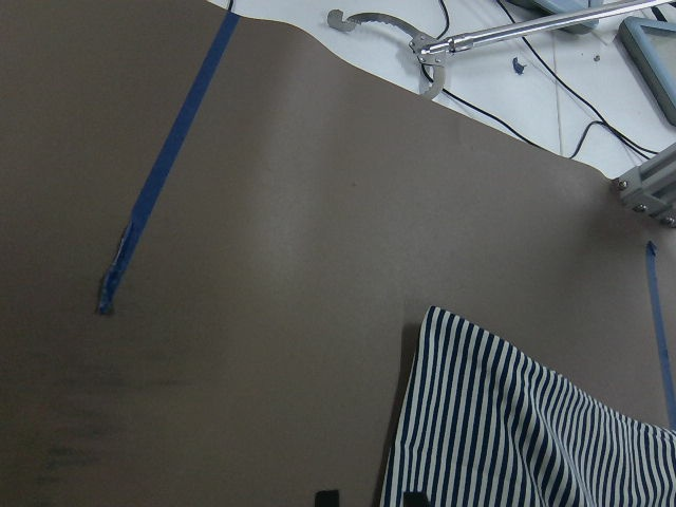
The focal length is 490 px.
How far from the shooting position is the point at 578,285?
0.386m

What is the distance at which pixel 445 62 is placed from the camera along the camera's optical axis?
24.48 inches

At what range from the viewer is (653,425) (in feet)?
1.166

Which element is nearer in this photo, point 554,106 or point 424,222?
point 424,222

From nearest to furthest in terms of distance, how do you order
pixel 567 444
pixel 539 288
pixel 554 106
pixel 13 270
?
pixel 13 270
pixel 567 444
pixel 539 288
pixel 554 106

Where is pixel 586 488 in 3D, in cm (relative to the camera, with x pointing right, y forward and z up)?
(15.7, 31.0, -14.7)

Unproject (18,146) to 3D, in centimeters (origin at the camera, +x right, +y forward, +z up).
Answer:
(-18.0, 27.5, 6.2)

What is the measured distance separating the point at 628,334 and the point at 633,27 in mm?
651

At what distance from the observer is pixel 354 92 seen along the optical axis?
387 mm

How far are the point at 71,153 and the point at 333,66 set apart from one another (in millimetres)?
206

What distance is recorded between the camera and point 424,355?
0.306 meters

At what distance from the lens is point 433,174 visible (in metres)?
0.381

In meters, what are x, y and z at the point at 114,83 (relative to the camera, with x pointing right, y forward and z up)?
(-0.143, 0.314, 0.110)

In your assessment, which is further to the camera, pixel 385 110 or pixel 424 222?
pixel 385 110

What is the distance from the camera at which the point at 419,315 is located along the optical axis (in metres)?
0.324

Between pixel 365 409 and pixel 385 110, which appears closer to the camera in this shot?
pixel 365 409

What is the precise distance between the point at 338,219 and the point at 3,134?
202 mm

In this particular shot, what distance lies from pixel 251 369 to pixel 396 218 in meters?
0.149

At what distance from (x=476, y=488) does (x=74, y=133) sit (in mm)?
315

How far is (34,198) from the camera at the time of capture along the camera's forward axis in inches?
10.49

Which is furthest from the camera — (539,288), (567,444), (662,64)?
(662,64)

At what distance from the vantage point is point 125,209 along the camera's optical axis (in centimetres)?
28.2

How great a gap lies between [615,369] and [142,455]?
0.327 m
